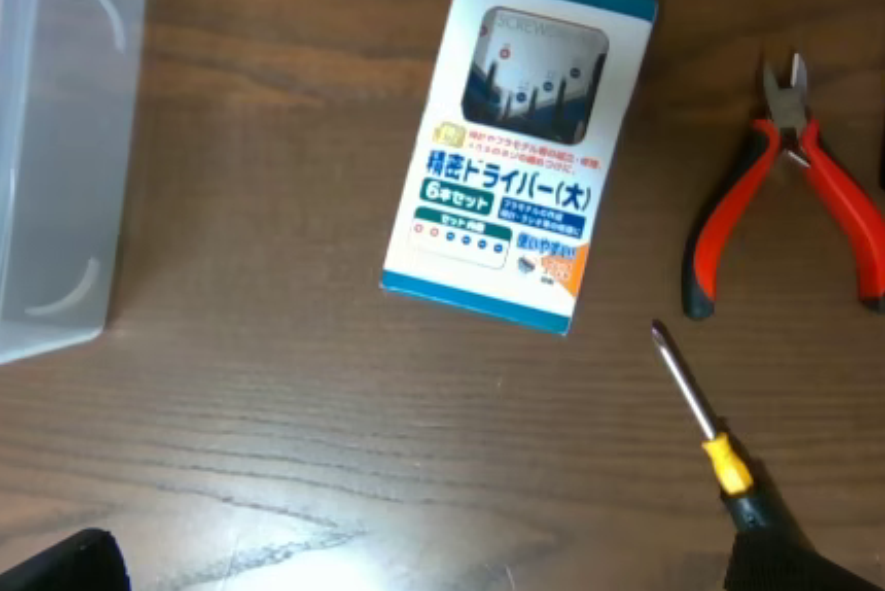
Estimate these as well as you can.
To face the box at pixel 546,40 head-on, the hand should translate 0.05 m to the right and 0.07 m up.
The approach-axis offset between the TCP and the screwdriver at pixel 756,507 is 0.14 m.
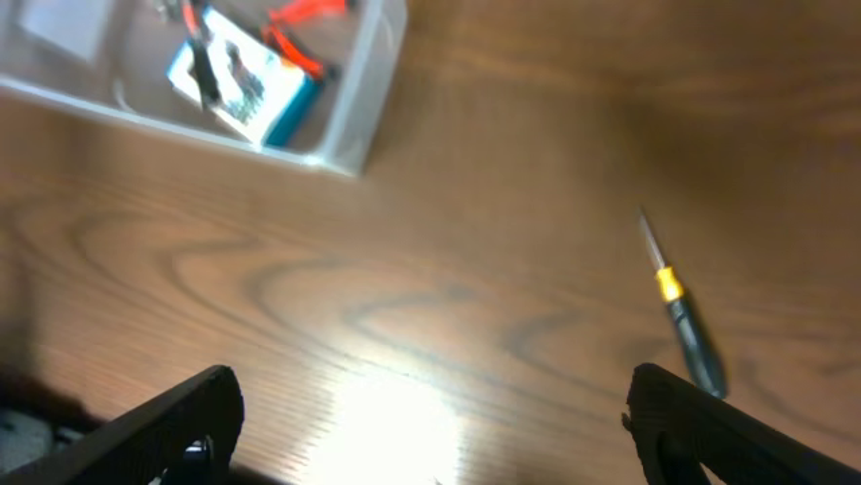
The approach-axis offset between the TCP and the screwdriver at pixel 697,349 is 0.19 m.
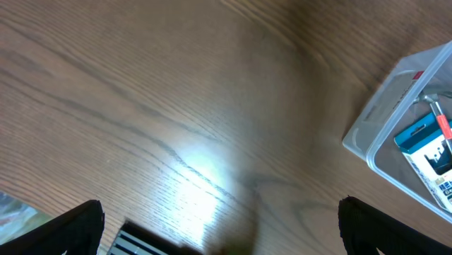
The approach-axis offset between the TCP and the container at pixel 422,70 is 0.20 m.
